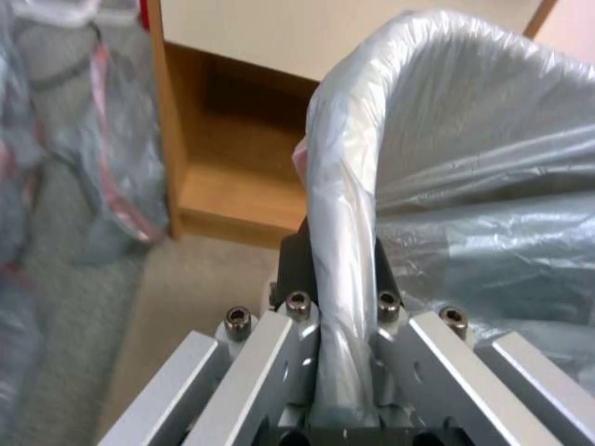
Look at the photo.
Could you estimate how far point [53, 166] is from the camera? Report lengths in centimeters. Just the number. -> 51.6
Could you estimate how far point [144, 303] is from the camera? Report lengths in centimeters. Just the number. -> 45.7
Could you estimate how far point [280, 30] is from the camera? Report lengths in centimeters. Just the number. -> 30.8
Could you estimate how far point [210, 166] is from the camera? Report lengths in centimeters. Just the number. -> 52.7
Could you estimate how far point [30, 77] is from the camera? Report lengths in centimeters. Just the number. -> 59.7
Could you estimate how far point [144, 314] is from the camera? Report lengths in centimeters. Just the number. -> 45.0
